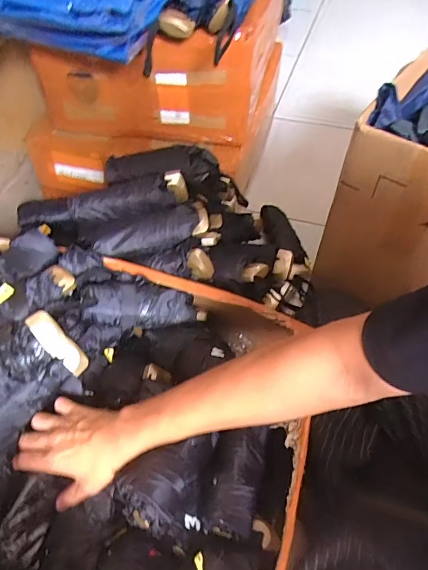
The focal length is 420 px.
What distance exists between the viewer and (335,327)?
0.337 meters

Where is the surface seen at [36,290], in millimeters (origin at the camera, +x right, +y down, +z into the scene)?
(-216, 8, 497)

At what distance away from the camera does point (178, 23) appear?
61.4 centimetres

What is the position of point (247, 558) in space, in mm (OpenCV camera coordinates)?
(34, 279, 400)

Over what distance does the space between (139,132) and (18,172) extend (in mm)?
342

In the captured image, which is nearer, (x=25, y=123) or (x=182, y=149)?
(x=182, y=149)

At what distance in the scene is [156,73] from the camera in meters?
0.688

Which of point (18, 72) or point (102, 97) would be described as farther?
point (18, 72)

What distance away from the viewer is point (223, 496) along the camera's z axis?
0.412 metres

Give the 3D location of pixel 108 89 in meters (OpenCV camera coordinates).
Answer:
(-0.176, -0.319, 0.715)

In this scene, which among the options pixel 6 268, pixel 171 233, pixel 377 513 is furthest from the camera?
pixel 171 233

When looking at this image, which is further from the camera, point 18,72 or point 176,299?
point 18,72

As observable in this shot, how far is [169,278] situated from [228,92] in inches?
13.09

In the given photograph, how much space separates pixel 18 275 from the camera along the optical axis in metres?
0.534

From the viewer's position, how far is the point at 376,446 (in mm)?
484

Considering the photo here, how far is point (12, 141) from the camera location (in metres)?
0.962

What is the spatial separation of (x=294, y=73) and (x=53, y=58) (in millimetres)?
927

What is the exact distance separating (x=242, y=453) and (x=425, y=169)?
38.2cm

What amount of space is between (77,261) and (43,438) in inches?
9.32

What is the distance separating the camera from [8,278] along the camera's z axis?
0.521 m

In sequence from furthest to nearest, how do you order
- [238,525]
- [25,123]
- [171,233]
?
[25,123]
[171,233]
[238,525]

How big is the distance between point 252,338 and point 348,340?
0.953 feet

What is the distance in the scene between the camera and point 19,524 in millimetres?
428
